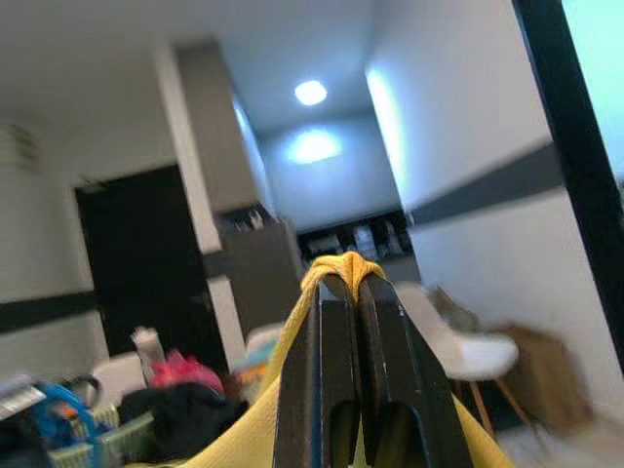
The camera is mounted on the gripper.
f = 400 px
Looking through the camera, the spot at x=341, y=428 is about 6.6 cm away.
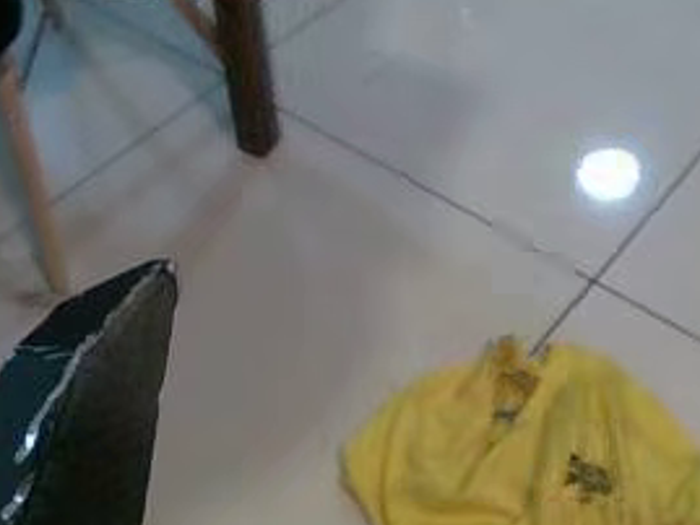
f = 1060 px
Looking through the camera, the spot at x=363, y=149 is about 116.2 cm away.
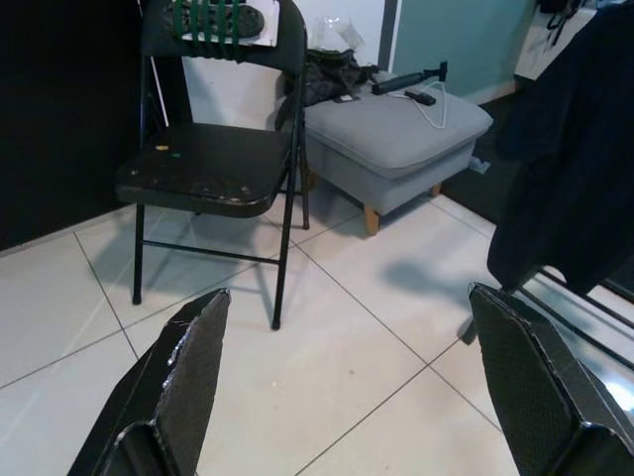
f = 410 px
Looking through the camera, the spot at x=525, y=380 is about 8.1 cm away.
